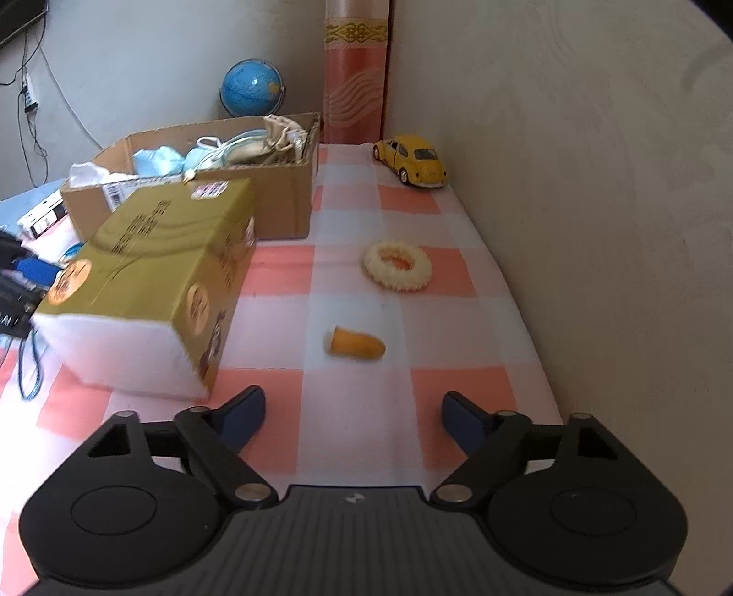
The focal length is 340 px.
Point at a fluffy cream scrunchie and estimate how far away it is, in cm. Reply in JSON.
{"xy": [378, 257], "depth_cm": 22.1}
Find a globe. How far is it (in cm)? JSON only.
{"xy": [253, 90], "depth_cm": 82.4}
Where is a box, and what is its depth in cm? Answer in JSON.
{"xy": [138, 315], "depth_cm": 11.7}
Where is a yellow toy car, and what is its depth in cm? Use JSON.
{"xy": [411, 156], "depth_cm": 32.4}
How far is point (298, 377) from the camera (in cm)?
17.0
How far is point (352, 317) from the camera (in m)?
0.200
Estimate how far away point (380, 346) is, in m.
0.175
